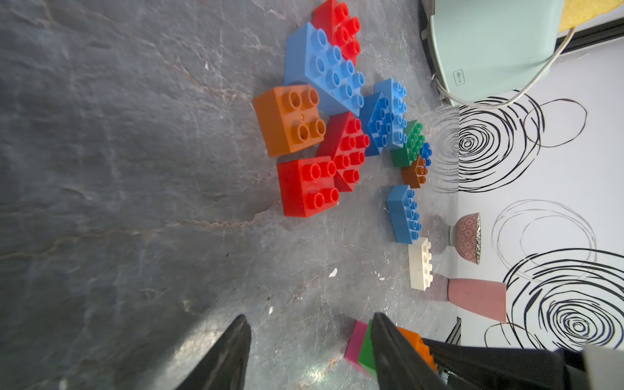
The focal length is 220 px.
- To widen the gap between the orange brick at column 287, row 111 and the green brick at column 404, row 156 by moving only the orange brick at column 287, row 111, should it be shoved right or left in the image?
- left
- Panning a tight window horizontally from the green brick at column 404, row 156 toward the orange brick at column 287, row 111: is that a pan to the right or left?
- left
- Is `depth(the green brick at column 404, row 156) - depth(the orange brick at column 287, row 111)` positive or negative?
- positive
